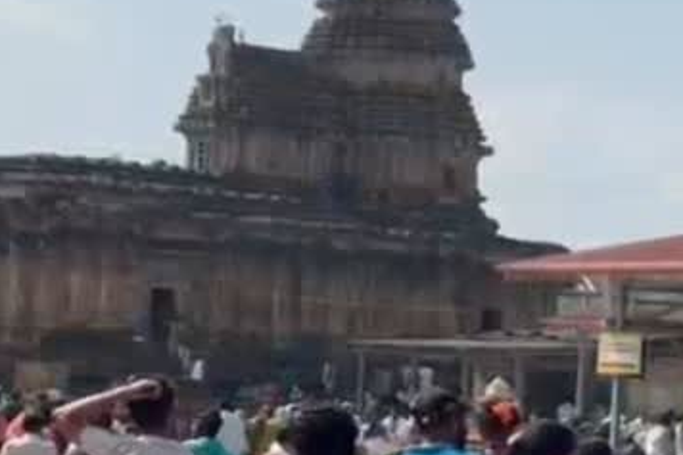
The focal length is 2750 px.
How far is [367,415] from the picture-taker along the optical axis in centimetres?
4595

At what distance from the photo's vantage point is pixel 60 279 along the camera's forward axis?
68964mm

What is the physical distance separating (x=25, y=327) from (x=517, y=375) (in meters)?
21.4

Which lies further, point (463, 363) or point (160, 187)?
point (160, 187)

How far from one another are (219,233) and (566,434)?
63.7 meters

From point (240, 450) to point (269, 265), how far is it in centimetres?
4452

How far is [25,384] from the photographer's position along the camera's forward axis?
66.2m

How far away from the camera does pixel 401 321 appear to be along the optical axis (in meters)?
73.8

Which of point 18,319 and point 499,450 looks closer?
point 499,450

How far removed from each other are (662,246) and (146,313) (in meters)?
46.9

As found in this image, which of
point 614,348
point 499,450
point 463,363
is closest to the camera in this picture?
point 499,450

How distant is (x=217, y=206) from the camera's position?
72.7 metres

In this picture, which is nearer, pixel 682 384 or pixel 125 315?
pixel 682 384

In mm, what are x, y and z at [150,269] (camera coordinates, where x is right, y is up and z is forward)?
(-4865, -1076, 70163)

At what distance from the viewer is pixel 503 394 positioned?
12373mm

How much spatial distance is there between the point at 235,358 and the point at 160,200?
4606mm

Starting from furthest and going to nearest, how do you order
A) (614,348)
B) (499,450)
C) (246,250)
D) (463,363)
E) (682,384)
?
(246,250) → (463,363) → (682,384) → (614,348) → (499,450)

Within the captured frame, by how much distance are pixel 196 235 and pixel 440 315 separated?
751cm

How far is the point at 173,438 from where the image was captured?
988 centimetres

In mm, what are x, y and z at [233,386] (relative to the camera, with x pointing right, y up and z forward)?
(-2699, -3964, 68490)

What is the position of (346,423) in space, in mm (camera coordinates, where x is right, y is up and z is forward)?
(13, -540, 7589)

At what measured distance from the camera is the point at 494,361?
177 feet

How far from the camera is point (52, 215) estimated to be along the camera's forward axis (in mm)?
69306
